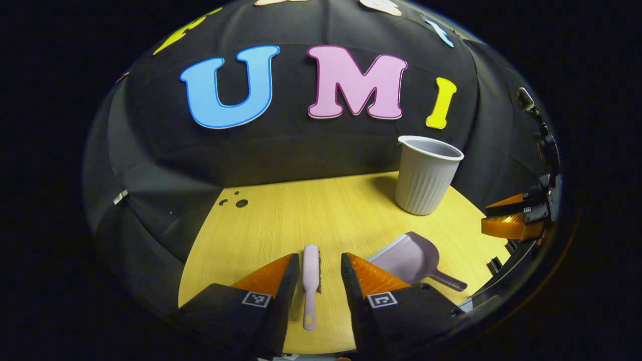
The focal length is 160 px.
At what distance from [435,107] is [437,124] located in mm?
94

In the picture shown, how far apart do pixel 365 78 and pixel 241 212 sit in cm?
68.0

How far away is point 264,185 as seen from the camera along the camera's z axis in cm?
68.9

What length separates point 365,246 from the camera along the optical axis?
40.1cm

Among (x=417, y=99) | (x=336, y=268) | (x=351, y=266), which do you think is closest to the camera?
(x=351, y=266)

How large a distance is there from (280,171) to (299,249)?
322mm

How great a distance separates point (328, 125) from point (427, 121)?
43.6 centimetres

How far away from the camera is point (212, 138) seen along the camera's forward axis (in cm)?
42.6

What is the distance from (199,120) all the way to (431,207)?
830 millimetres

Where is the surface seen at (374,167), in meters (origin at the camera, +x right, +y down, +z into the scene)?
(0.231, -0.078, 0.649)

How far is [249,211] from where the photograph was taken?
0.536m

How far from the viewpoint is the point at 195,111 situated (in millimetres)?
331

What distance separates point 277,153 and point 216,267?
1.485 ft

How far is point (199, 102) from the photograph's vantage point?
1.049ft

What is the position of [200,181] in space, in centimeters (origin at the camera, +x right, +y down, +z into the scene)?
(-49.1, -1.0, 52.8)

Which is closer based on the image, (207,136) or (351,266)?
(351,266)

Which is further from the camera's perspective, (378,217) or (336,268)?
(378,217)

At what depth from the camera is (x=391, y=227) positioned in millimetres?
460

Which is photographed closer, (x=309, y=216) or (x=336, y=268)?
(x=336, y=268)

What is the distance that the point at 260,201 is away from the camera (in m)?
0.589

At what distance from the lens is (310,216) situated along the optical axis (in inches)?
20.56

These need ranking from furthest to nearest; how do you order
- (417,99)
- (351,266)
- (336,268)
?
(417,99)
(336,268)
(351,266)

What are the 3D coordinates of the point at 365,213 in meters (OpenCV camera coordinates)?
(0.155, 0.117, 0.526)
